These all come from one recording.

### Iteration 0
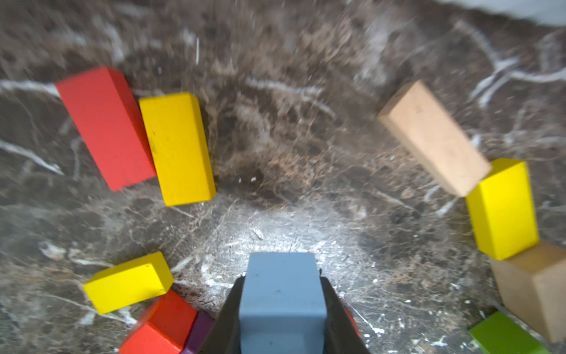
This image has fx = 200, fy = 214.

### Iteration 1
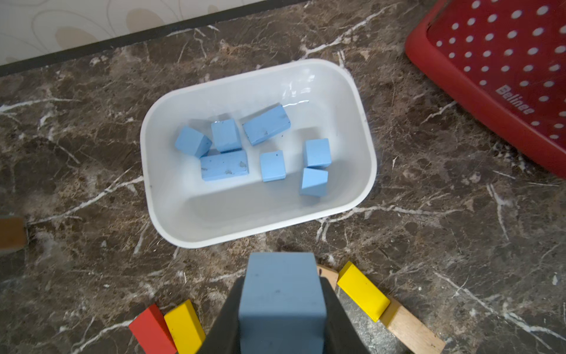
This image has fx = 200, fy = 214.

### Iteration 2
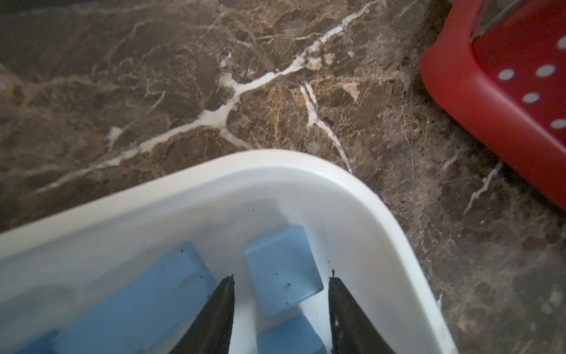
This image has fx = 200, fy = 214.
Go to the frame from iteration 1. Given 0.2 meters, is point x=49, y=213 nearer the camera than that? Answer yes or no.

no

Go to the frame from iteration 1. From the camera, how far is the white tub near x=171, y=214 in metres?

about 0.22 meters

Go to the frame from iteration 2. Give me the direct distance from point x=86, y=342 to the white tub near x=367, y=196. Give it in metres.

about 0.13 meters

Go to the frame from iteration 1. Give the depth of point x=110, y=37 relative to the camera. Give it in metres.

about 0.33 meters

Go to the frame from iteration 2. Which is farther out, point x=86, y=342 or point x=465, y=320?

point x=465, y=320

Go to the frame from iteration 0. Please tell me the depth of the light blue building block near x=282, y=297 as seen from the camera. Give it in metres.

about 0.07 meters

